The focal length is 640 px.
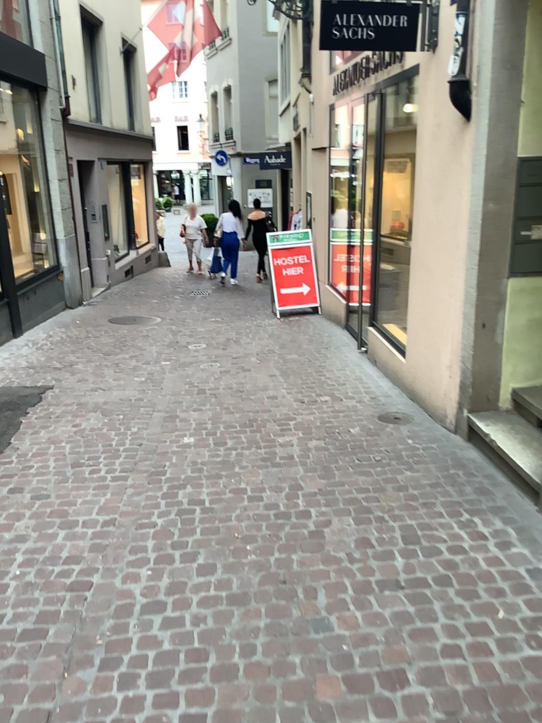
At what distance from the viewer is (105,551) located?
292 cm

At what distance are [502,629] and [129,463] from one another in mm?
2389

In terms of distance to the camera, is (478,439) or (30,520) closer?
(30,520)

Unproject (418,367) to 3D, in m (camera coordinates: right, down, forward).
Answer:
(1.11, 0.05, 4.81)

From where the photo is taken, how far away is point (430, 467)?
3.72 metres

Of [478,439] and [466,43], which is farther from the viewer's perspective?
[478,439]

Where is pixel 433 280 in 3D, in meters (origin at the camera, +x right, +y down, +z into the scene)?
(1.14, -0.57, 4.48)

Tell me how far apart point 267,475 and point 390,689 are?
1757 mm

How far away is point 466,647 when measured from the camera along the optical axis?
2.22 meters

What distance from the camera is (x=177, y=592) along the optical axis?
2.59 meters

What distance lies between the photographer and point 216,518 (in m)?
3.21

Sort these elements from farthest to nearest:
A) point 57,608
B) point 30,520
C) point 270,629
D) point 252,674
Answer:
1. point 30,520
2. point 57,608
3. point 270,629
4. point 252,674

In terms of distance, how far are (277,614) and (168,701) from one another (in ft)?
1.77

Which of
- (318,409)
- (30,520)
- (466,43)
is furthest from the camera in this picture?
(318,409)

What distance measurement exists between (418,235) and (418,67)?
1.12 m

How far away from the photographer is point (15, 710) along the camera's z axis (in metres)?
2.02

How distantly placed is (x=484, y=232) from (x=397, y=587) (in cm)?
213

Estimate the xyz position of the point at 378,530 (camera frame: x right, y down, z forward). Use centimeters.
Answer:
(51, 80, 302)

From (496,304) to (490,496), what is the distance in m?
1.18

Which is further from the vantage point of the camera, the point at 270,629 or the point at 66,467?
the point at 66,467

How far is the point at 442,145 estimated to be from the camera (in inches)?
166

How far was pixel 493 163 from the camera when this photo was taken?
11.7 ft

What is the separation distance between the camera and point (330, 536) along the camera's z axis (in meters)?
2.99
